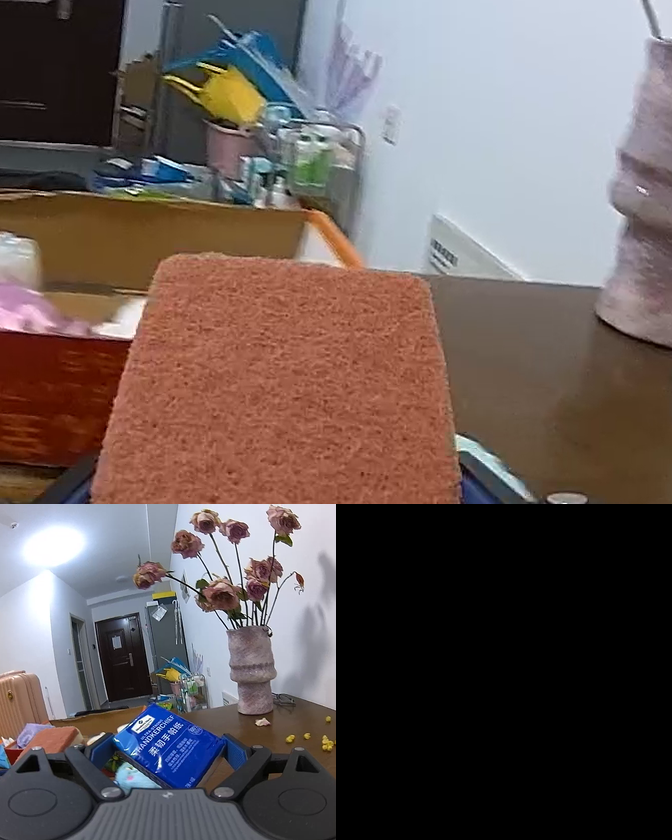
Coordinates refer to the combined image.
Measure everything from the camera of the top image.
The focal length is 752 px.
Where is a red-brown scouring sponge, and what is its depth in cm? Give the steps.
Pixel: (281, 436)
Edge pixels: (97, 462), (458, 462)
Span in pixels = 458 - 97 = 361 px
Physical span ≈ 6.4 cm
Distance from the camera = focal length · physical span / span in pixels = 752 · 6.4 / 361 = 13.3 cm
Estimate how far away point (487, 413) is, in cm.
41.8
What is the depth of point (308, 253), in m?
0.503
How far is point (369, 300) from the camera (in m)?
0.166
